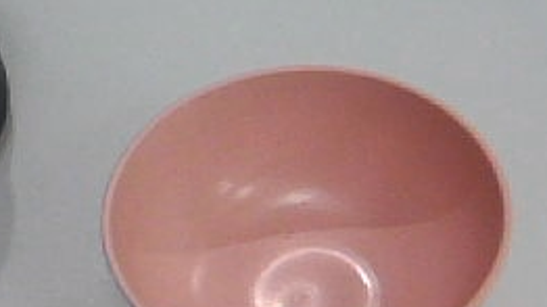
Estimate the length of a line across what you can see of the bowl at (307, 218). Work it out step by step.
Real span: about 13.8 cm
Edge pixels: (103, 220), (508, 220)
Span in the image = 508 - 103 = 405 px
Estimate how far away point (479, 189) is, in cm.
36.2
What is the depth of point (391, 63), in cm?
48.2
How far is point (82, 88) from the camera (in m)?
0.487
